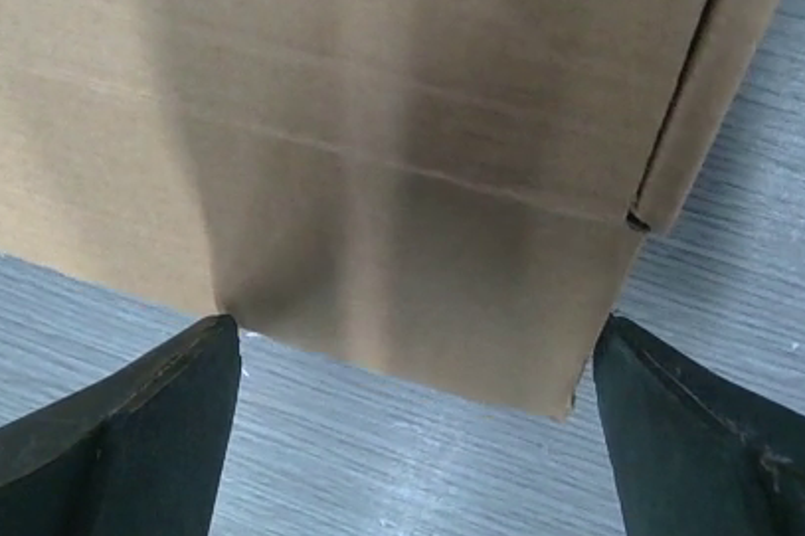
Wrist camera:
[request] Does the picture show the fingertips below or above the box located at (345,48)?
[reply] Below
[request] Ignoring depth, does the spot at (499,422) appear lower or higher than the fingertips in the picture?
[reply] Lower
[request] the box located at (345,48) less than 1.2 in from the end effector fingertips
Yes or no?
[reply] No
